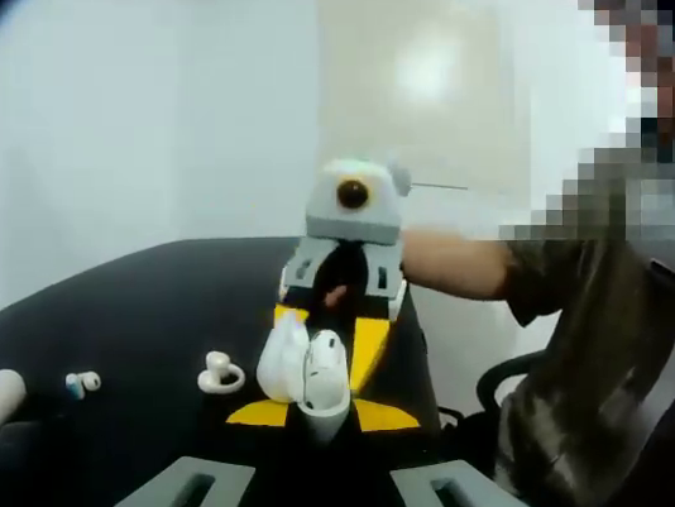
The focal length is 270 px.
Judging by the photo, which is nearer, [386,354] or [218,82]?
[386,354]

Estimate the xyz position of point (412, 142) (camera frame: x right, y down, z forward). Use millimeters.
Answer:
(209, -311, 681)

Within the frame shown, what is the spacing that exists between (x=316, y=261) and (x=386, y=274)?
5.3cm

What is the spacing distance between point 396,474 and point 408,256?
0.908 ft

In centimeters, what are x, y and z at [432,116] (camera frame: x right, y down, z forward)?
(27.0, -38.8, 65.3)

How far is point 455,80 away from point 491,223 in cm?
43.7

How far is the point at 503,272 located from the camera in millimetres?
297

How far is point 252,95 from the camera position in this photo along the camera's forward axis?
2.338ft

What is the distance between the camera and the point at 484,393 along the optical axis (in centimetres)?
37.6

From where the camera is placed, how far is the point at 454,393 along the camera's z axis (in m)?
0.80

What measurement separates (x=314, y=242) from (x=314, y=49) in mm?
764

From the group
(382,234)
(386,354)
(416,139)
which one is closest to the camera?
(386,354)

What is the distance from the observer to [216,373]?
134 millimetres

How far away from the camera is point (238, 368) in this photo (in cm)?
14.6

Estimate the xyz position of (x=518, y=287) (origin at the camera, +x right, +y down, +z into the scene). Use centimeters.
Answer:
(23.6, 3.9, 28.8)

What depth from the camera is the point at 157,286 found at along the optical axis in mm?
323

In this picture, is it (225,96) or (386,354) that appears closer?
(386,354)

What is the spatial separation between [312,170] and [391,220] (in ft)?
1.91

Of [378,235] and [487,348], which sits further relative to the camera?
[487,348]

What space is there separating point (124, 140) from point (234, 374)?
804 millimetres

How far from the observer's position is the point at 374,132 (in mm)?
691

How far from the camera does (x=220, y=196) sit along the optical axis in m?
0.80

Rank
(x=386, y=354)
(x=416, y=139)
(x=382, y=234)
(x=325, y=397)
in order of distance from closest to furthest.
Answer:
(x=325, y=397) < (x=386, y=354) < (x=382, y=234) < (x=416, y=139)
